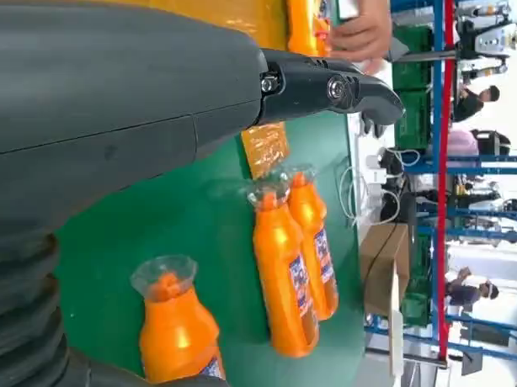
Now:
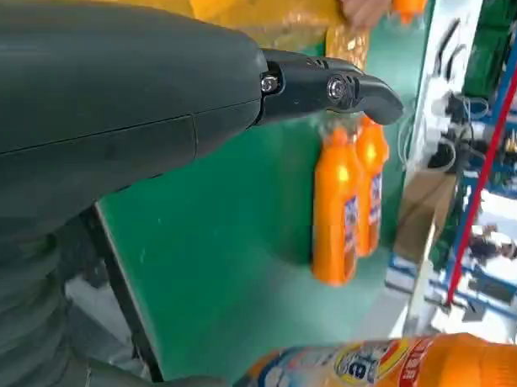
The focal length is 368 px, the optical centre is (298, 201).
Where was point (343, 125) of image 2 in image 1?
[273, 189]
